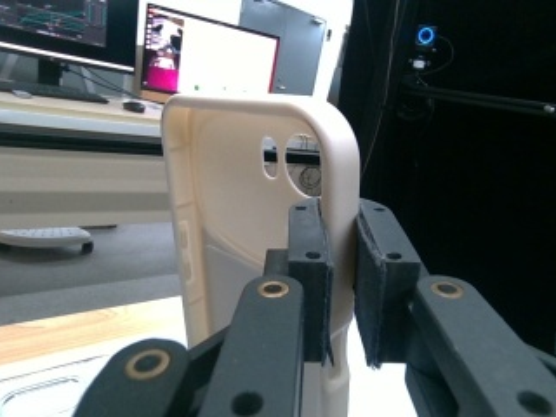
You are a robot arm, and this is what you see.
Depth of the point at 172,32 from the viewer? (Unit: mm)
1671 mm.
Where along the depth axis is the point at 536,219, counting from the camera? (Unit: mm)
1165 mm.
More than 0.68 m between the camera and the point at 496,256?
Yes.
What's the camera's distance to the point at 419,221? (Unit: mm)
1603 mm.
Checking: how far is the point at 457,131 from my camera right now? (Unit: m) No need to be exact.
1.40 m.
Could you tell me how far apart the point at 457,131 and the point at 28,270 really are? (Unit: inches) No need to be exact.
73 in.
